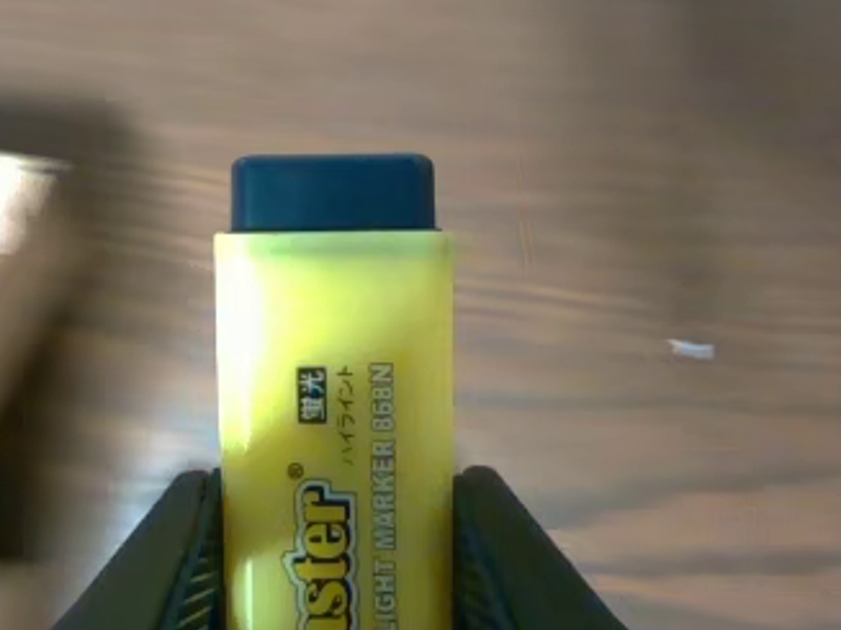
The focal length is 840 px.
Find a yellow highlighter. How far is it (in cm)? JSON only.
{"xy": [333, 255], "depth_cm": 8.1}
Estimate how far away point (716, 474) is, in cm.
25.7
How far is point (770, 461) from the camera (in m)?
0.254
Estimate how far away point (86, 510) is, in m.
0.290
